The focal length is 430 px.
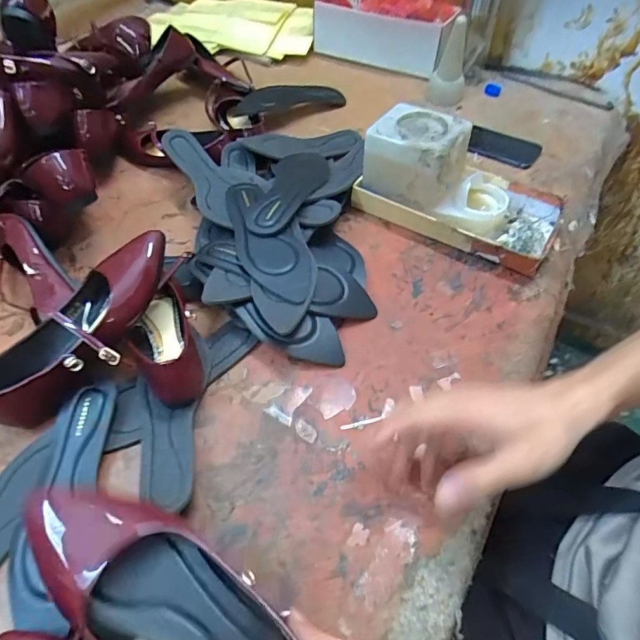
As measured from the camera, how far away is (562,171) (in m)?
0.704

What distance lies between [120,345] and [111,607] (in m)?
0.228

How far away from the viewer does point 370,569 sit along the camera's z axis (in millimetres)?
363

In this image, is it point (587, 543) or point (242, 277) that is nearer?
point (587, 543)

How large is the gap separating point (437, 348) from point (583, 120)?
0.626 metres

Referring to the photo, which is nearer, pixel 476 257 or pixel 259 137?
pixel 476 257

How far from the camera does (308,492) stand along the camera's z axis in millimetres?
403

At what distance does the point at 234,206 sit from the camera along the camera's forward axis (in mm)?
578

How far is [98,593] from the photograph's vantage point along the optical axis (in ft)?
0.961

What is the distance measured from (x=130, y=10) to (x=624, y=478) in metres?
1.446

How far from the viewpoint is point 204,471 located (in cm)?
41.4

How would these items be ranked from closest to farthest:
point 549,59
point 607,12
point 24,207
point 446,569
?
1. point 446,569
2. point 24,207
3. point 607,12
4. point 549,59

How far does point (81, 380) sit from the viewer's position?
43.6cm

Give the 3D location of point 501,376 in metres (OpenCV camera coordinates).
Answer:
(0.200, 0.062, 0.477)

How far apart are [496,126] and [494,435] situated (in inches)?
26.53

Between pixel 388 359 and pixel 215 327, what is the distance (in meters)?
0.212

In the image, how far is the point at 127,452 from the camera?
0.429m

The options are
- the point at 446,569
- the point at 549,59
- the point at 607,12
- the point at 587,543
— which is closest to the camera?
the point at 446,569

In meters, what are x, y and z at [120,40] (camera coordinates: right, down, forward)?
(-0.354, -0.495, 0.766)

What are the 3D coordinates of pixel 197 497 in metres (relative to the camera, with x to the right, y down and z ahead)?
(-0.112, 0.163, 0.397)

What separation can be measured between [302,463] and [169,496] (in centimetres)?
12.3

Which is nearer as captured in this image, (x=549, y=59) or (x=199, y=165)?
(x=199, y=165)

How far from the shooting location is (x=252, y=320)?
490 millimetres
